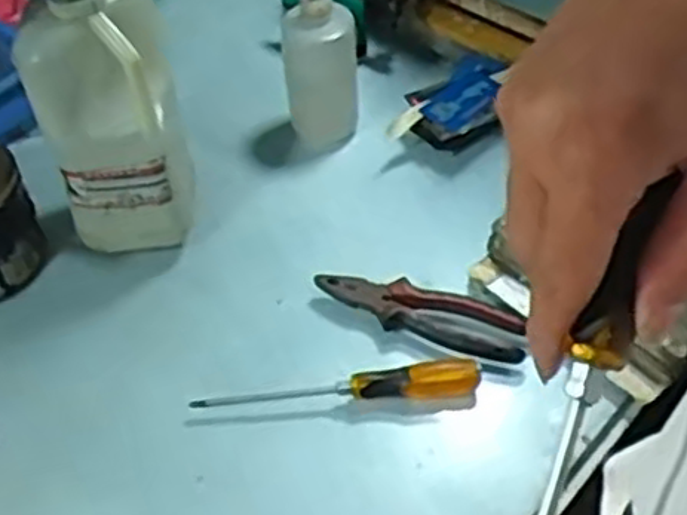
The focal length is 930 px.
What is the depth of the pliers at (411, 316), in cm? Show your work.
Edges: (314, 282), (526, 341)
Actual size across the view ~ 19.7 cm
Size in pixels = sqrt((526 - 314)**2 + (341 - 282)**2) = 220 px
Depth = focal length * actual size / size in pixels = 930 * 19.7 / 220 = 83.3 cm
